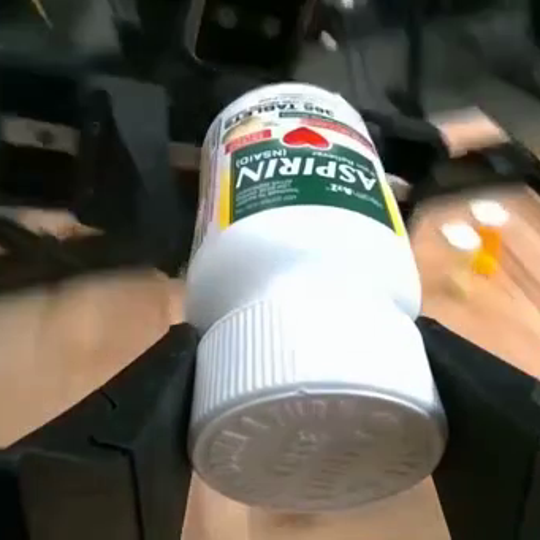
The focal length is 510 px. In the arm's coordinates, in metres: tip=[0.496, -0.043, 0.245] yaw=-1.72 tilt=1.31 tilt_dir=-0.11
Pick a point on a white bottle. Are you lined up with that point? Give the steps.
White bottle: pixel (317, 426)
Going straight down, the gripper lands at: (307, 341)
Error right in the picture ≈ 0.001 m
Error up in the picture ≈ -0.031 m
Picture right, in the arm's axes = (cos(yaw), sin(yaw)) = (cos(-1.72), sin(-1.72)) = (-0.149, -0.989)
Picture up, in the arm's axes = (-sin(yaw), cos(yaw)) = (0.989, -0.149)
Move = error right · picture right + error up · picture up = 0.001 · (-0.149, -0.989) + (-0.031) · (0.989, -0.149) = (-0.031, 0.004) m
Target = tip + move = (0.496, -0.043) + (-0.031, 0.004) = (0.465, -0.039) m
Distance to move = √((-0.031)² + 0.004²) = 0.031 m
Lined up (within 0.02 m)? 0.031 ≥ 0.02, so no
